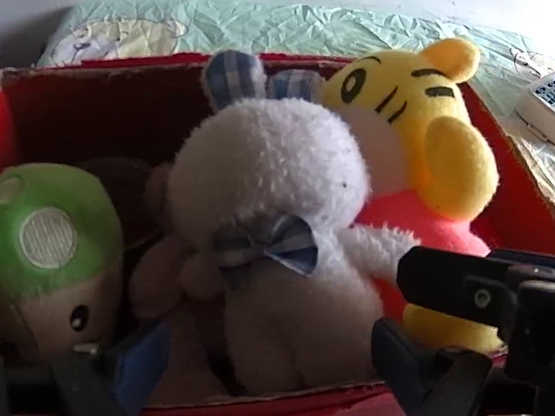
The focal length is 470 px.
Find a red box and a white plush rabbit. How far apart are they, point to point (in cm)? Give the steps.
Red box: at (136, 108), depth ≈ 26.2 cm
White plush rabbit: at (269, 183), depth ≈ 16.4 cm
Gap in the image plane ≈ 9.5 cm
Depth gap = 26.2 − 16.4 = 9.8 cm
Straight-line distance = √(gap in the image plane² + depth gap²) = √(9.5² + 9.8²) = 13.6 cm
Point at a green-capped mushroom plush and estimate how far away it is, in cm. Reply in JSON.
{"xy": [41, 239], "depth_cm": 16.5}
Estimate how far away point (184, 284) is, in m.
0.20
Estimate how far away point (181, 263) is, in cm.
20.8
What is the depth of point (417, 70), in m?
0.21
